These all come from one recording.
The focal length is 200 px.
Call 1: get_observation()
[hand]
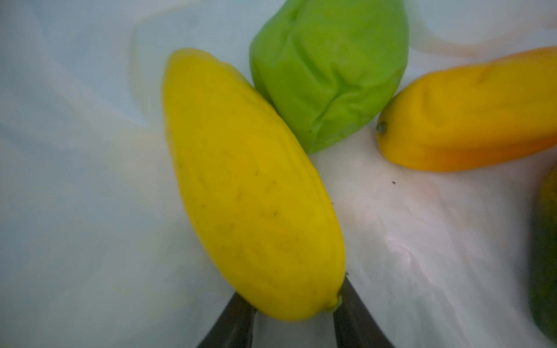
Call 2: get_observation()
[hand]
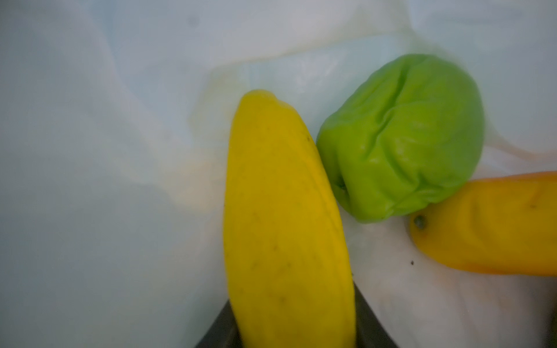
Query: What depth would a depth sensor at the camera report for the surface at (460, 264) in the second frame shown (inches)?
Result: around 3.7 inches
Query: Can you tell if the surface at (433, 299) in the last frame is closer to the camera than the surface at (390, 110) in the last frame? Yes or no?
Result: no
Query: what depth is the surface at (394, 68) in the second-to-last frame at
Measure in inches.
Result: around 3.0 inches
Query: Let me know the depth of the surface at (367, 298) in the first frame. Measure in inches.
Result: around 3.8 inches
